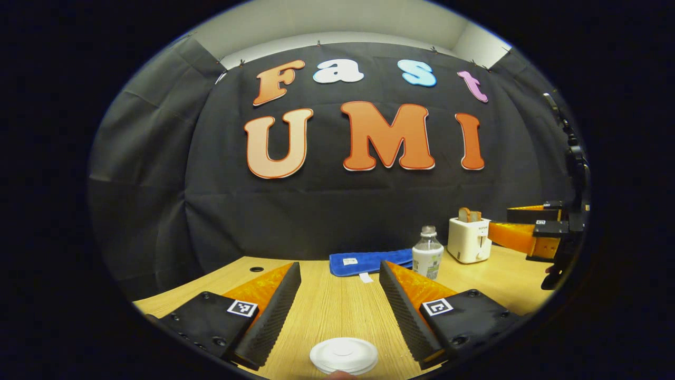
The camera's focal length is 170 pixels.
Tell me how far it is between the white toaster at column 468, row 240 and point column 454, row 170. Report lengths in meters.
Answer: My estimate is 0.310 m.
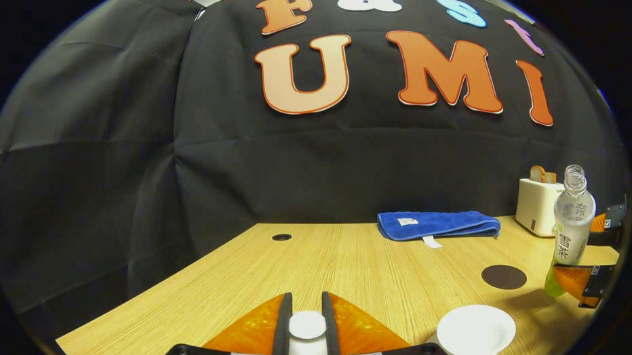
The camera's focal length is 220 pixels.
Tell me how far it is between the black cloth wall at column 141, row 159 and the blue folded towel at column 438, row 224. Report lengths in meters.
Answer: My estimate is 0.878 m.
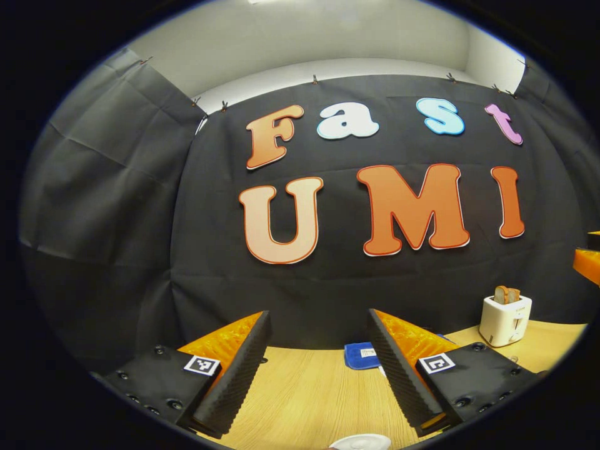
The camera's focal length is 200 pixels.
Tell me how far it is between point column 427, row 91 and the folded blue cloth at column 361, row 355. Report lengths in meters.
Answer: My estimate is 1.233 m.
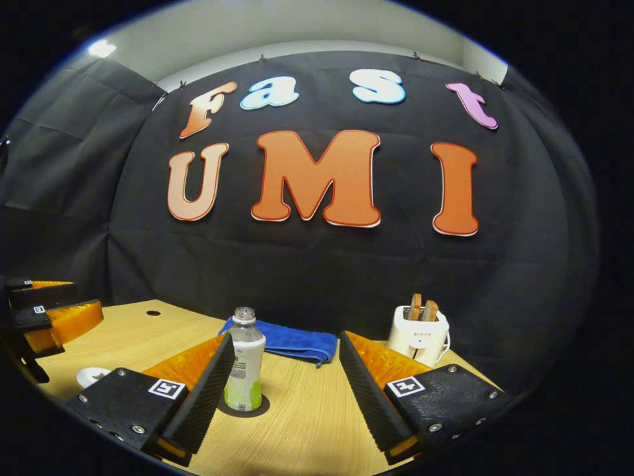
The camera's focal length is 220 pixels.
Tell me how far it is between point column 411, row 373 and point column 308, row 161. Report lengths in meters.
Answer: My estimate is 0.576 m.
